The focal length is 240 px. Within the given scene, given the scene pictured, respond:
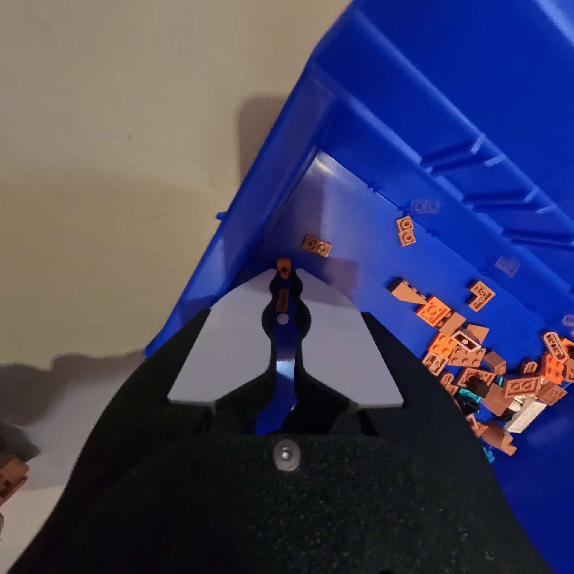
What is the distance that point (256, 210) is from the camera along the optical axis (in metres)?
0.095

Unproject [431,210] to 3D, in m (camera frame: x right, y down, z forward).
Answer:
(0.070, -0.037, 0.116)

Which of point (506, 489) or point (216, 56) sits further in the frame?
point (506, 489)

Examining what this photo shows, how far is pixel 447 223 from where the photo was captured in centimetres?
12.0

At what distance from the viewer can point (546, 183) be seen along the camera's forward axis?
65mm

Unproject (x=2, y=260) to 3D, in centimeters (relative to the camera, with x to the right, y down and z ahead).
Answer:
(-17.5, -1.6, 14.8)

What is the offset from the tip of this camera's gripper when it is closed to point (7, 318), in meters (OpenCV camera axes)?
(-0.186, 0.029, 0.016)

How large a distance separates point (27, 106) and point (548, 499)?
1.314 feet

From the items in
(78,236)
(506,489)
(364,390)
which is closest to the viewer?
(364,390)

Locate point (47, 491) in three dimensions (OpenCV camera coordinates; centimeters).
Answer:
(-21.4, 18.3, 21.5)

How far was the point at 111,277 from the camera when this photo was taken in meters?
0.154

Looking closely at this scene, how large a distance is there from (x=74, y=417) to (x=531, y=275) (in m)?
0.314

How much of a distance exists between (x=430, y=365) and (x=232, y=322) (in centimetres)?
15.7

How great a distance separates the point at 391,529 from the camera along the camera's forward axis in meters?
0.041

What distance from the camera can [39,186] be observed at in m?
0.135

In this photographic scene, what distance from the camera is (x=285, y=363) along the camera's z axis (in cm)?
17.7

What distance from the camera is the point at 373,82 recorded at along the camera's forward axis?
2.75 inches

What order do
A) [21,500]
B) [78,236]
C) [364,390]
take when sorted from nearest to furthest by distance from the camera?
[364,390]
[78,236]
[21,500]

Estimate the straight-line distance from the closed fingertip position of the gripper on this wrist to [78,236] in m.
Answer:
0.127

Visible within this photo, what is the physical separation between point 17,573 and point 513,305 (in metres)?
0.237

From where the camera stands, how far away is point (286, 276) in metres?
0.144

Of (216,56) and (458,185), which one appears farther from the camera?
(216,56)

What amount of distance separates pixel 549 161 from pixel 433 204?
2.02 inches

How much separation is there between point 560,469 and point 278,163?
0.908ft

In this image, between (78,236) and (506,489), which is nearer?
(78,236)

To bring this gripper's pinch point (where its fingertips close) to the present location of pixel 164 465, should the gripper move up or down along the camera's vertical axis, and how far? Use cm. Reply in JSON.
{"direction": "down", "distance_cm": 4.4}

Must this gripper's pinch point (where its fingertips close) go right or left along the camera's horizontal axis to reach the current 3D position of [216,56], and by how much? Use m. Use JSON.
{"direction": "left", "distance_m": 0.035}
